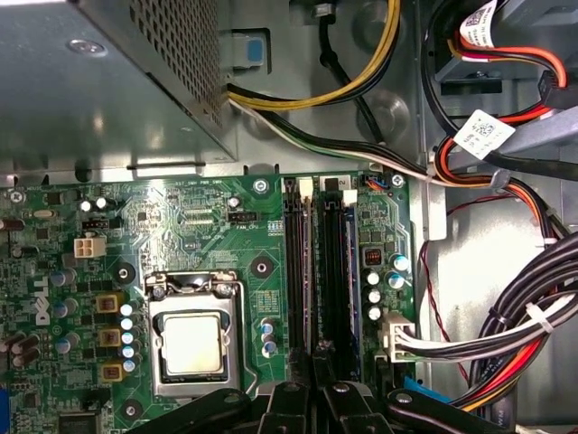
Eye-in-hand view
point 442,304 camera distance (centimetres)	20.3
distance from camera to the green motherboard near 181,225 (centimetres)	19.2
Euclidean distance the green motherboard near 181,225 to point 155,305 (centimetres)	4.4
